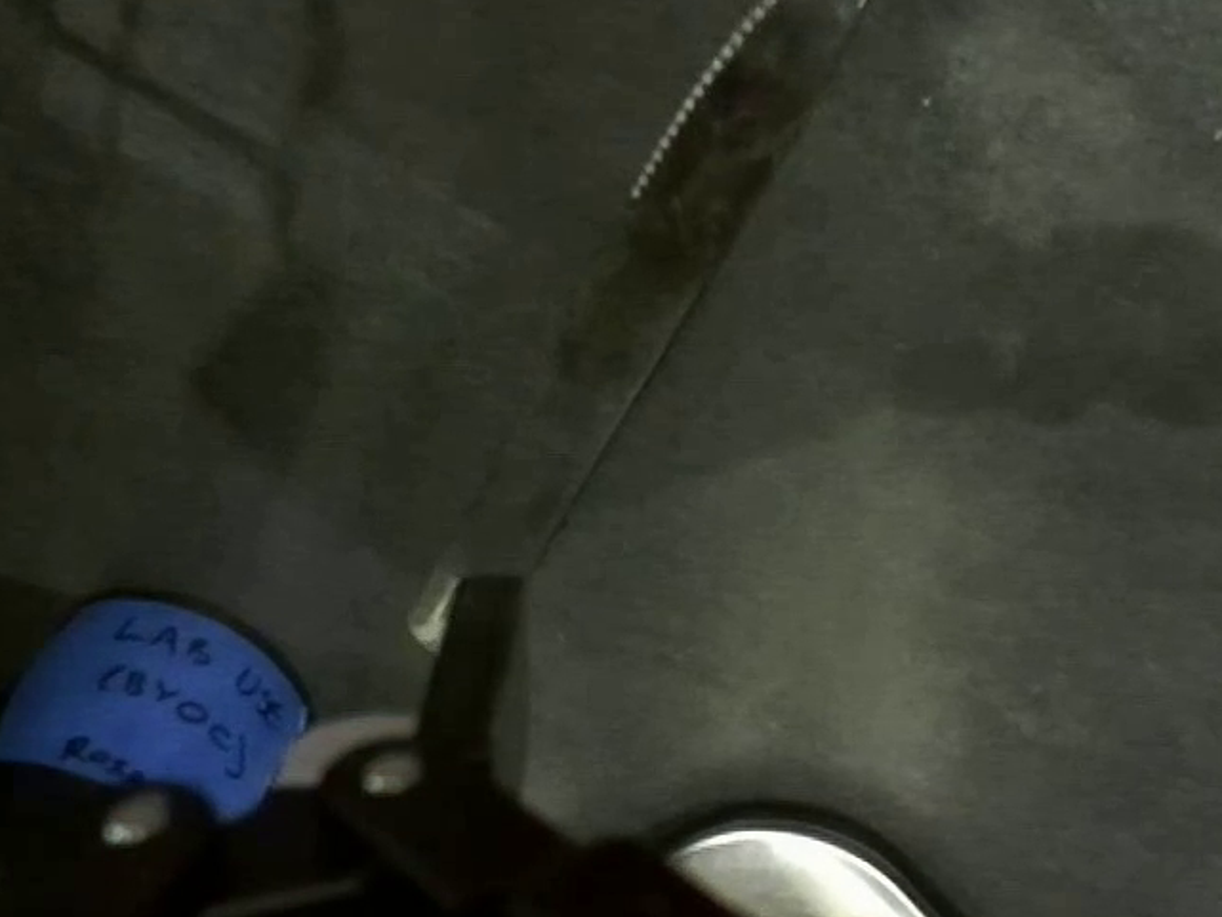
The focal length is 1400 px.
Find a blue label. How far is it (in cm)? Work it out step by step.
Pixel: (159, 702)
Opposite edges: (28, 669), (296, 738)
Apparent size = √((296 - 28)² + (738 - 669)²) = 277 px
Physical size ≈ 5.4 cm
Distance = focal length · physical size / apparent size = 1400 · 5.4 / 277 = 27.3 cm
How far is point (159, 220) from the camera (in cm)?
24.5
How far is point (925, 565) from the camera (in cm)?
25.8
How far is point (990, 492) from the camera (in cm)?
24.6
